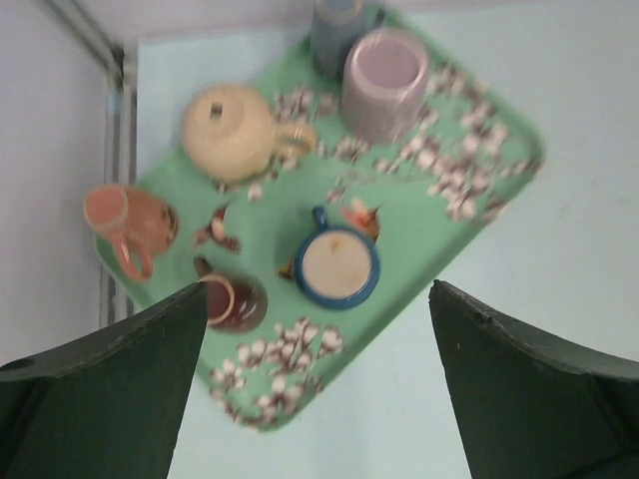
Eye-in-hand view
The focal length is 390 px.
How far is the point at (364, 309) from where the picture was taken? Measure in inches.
16.2 inches.
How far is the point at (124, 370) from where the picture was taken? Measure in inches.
3.4 inches.
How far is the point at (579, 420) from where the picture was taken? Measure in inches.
2.5 inches.
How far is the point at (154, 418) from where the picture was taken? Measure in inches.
4.0 inches.
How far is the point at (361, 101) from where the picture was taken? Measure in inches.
14.9 inches.
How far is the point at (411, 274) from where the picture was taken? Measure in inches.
16.4 inches.
